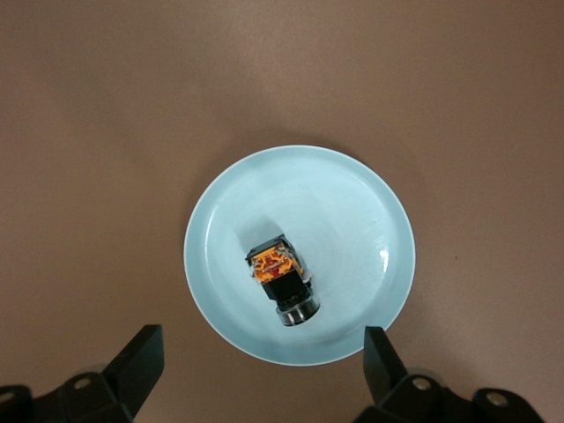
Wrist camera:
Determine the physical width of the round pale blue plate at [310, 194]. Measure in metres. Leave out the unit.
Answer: 0.184
